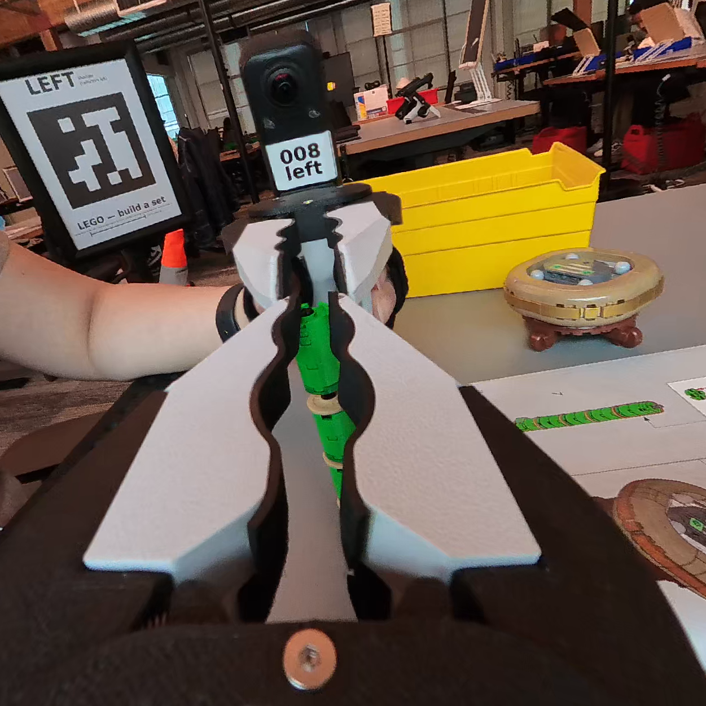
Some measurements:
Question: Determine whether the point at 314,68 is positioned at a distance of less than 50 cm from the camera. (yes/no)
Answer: yes

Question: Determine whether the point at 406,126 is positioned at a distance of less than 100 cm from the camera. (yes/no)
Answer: no

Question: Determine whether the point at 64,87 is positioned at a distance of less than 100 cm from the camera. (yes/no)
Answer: yes

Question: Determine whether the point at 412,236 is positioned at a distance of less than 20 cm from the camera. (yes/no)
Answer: no

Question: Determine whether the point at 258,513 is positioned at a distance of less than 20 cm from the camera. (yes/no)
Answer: yes

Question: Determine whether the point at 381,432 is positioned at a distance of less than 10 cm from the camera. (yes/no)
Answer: yes

